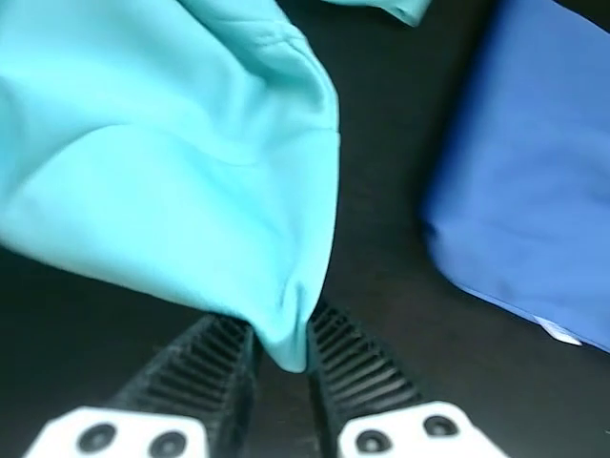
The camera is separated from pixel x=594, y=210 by 0.233m.
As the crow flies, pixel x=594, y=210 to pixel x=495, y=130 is 0.072m.
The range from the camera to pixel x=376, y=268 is 0.248m.
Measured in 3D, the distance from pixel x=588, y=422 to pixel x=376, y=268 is 0.170m.
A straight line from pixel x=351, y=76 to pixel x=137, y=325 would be 0.179m long.
